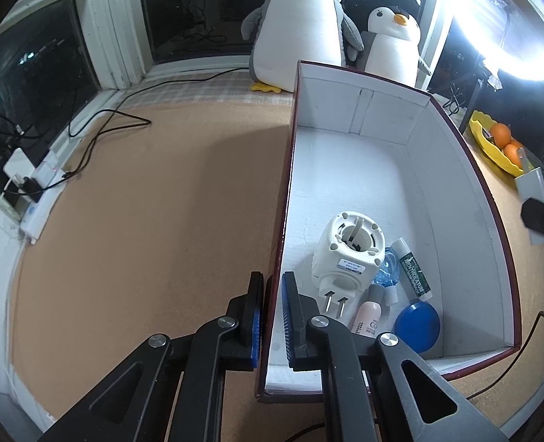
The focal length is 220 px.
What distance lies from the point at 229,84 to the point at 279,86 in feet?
0.353

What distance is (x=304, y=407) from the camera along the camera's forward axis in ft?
0.455

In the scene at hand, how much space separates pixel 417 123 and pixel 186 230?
13.40 inches

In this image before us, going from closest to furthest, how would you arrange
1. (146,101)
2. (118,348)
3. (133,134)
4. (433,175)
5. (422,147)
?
(118,348), (433,175), (422,147), (133,134), (146,101)

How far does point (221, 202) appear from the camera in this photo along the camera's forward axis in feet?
0.778

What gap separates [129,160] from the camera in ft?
0.893

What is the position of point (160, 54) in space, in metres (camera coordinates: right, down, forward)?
(-0.292, -0.436, 0.413)

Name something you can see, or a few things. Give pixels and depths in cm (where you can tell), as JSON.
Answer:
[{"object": "power strip", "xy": [37, 216]}, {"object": "lip balm", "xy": [414, 270], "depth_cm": 18.4}, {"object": "white plug socket", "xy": [345, 255], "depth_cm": 15.1}, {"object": "blue round lid", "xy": [416, 326], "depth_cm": 15.7}, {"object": "small bottle", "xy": [368, 315], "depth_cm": 16.3}]

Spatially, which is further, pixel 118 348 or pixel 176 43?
pixel 176 43

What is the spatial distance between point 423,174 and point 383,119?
0.318ft

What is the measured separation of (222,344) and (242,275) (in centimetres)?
12.8

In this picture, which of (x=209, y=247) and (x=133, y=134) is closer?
(x=209, y=247)

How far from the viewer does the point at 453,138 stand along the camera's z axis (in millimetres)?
180

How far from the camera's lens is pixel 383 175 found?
0.865 feet

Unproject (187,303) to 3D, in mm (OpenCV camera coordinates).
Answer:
(-76, 75, 182)

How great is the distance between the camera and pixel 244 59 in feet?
1.368

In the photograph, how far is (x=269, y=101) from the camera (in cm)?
34.4

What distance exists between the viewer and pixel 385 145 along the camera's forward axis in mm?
296
